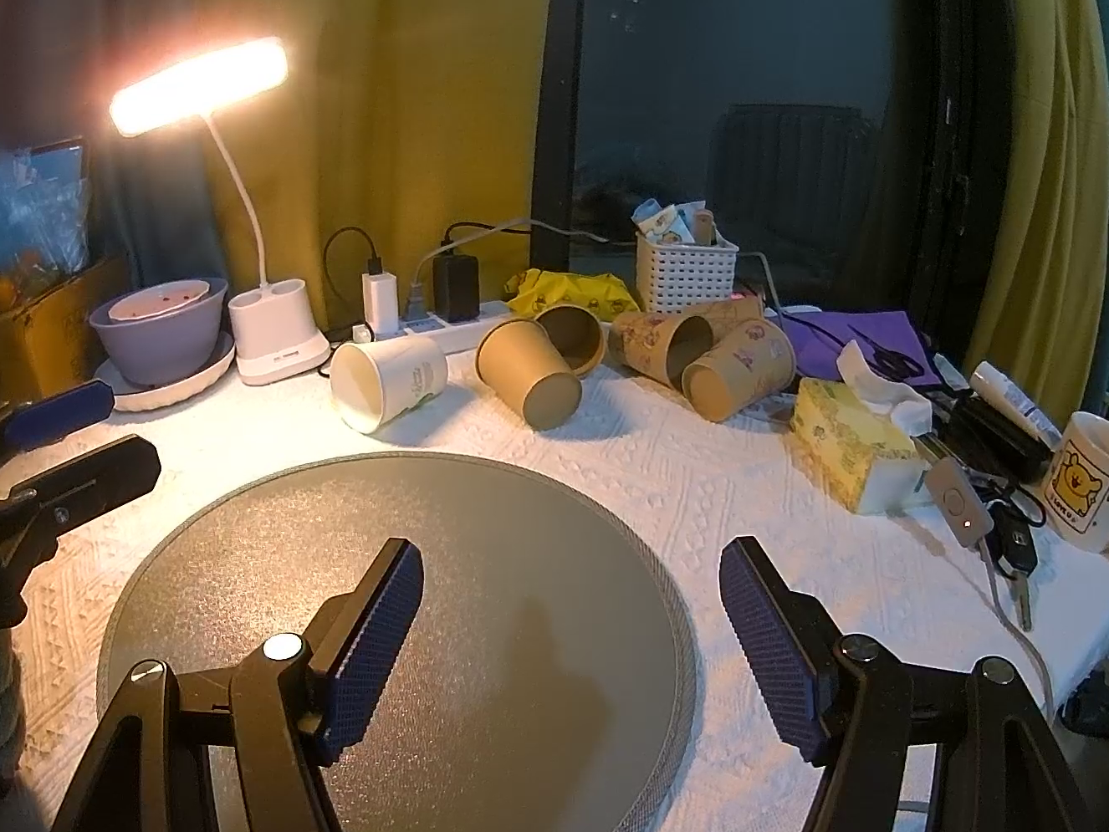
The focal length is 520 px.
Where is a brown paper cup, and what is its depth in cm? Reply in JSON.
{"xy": [529, 375], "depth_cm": 37.8}
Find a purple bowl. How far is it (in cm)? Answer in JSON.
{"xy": [161, 333], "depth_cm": 35.7}
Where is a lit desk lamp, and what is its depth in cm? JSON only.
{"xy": [199, 82], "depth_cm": 25.2}
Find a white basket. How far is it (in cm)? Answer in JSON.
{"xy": [684, 274], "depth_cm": 52.2}
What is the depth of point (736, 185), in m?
0.770
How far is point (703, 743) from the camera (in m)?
0.176
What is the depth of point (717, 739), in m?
0.178
